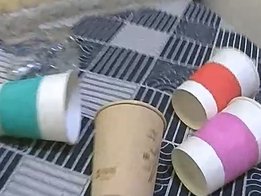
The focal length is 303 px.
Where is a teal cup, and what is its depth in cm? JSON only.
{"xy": [31, 111], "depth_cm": 26.9}
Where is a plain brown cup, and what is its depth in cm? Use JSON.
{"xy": [127, 166], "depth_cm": 24.3}
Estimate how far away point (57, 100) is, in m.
0.266
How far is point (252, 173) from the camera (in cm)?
32.1
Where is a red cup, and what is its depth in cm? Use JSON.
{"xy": [217, 86], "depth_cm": 32.2}
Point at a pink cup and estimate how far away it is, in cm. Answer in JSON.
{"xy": [227, 152], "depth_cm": 26.5}
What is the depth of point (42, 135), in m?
0.285
